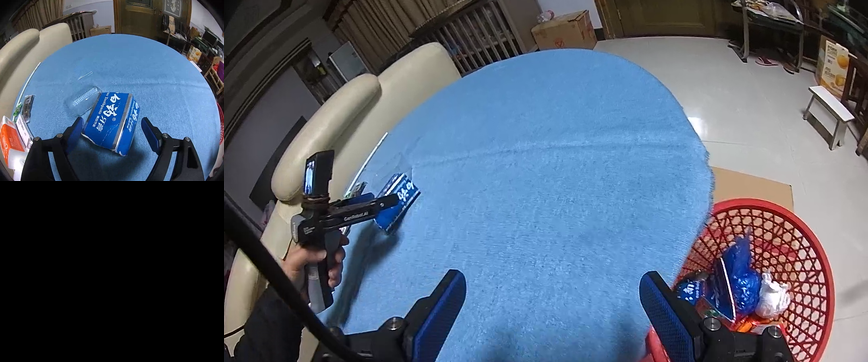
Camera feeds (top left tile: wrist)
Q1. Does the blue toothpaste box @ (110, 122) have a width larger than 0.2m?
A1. No

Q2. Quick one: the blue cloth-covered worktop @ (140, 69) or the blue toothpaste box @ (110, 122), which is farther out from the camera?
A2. The blue cloth-covered worktop

